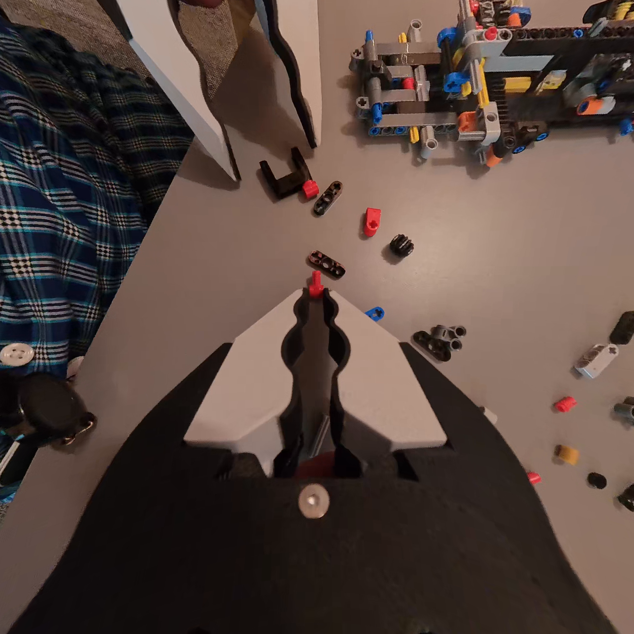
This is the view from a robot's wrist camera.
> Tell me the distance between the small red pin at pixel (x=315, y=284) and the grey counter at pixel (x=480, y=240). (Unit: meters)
They're about 0.107m apart.
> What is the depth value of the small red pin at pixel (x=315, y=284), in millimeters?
About 150mm from the camera.
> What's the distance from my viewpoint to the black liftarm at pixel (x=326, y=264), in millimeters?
Roughly 158mm.
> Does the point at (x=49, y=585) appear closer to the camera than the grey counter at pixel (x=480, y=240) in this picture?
Yes.
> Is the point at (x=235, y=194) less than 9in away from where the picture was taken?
Yes.
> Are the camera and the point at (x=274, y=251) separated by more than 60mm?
Yes.
